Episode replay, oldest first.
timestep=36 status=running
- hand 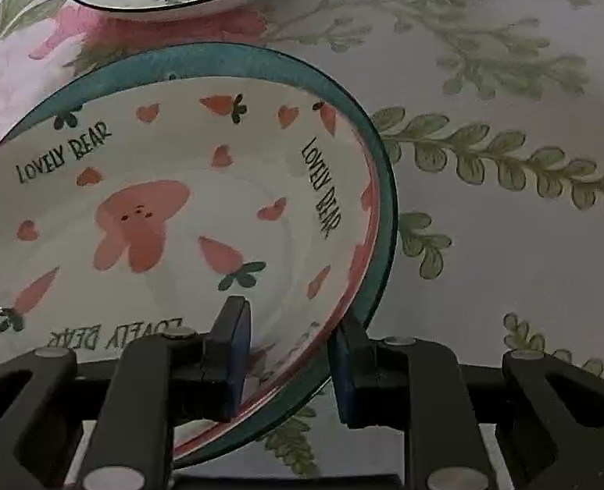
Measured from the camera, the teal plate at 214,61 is 8.8 inches away.
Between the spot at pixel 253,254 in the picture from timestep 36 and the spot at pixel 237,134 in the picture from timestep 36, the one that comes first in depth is the spot at pixel 253,254 in the picture from timestep 36.
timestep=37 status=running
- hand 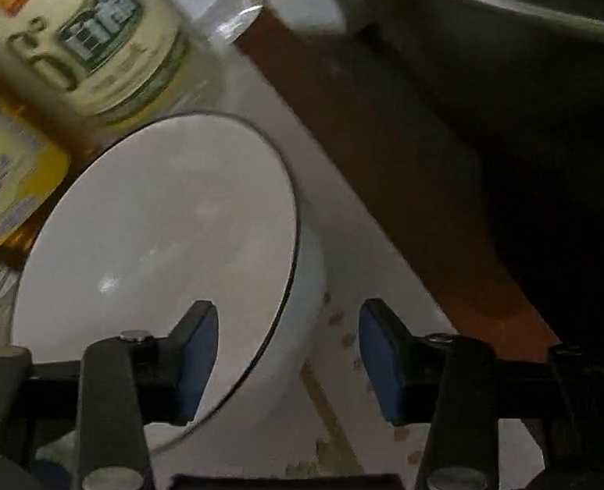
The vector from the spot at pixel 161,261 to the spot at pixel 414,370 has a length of 4.5 inches.
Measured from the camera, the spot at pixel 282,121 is 10.0 inches away.
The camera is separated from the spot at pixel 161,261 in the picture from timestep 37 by 7.5 inches.
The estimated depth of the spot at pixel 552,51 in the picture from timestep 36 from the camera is 10.9 inches.
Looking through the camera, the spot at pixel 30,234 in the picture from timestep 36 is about 8.6 inches away.
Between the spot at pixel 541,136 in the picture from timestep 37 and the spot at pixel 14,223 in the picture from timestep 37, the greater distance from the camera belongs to the spot at pixel 14,223 in the picture from timestep 37.
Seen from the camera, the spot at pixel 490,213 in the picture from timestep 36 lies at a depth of 9.3 inches.
